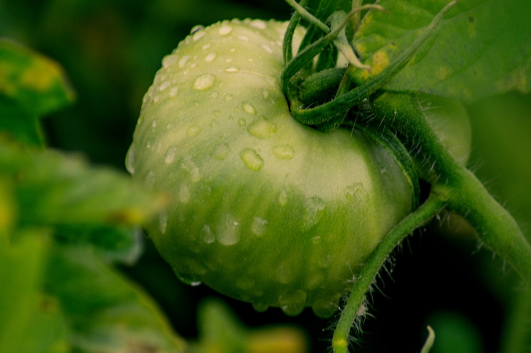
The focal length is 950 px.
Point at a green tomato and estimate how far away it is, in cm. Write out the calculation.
Position in the image: (258, 177)
Edge pixels: (167, 56), (345, 291)
Span in the image = √((345 − 167)² + (291 − 56)²) = 295 px
Physical span ≈ 6.4 cm
Depth = focal length × physical span ÷ span in the image = 950 × 6.4 ÷ 295 = 20.6 cm
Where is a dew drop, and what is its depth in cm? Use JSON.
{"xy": [313, 212], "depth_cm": 20.0}
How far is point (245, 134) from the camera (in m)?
0.200
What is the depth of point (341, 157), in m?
0.208
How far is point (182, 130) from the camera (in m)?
0.203
